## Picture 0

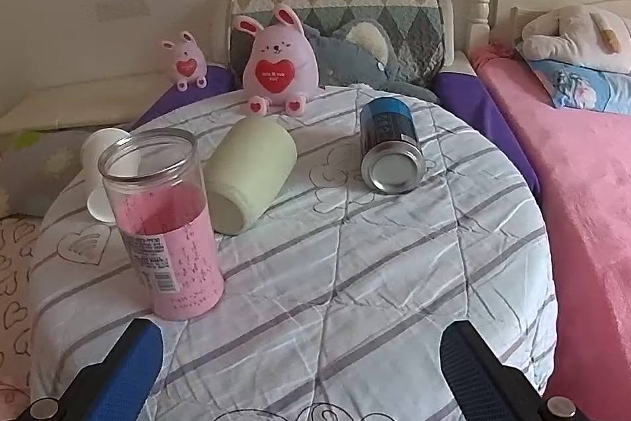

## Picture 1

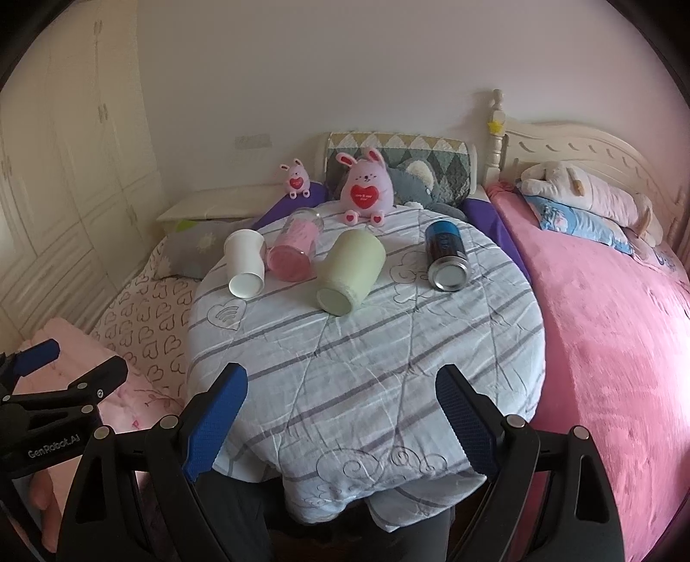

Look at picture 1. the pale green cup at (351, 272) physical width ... 7.3 cm.
